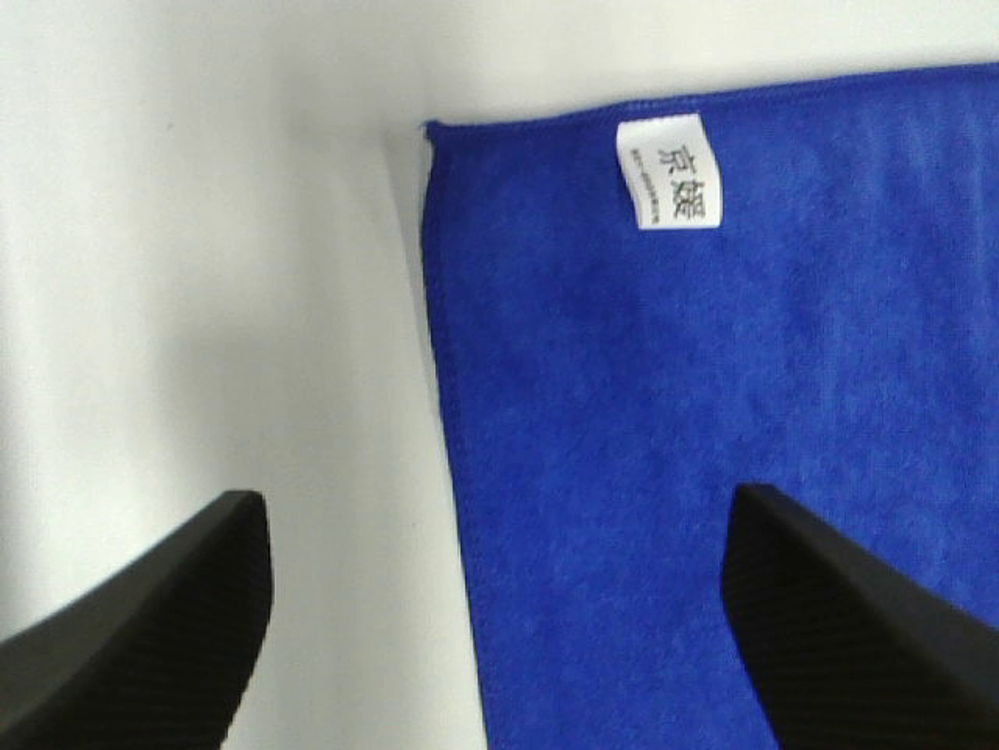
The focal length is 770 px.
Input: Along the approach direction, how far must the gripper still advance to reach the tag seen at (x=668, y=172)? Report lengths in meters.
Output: roughly 0.113 meters
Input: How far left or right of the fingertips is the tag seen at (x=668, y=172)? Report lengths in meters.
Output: right 0.049 meters
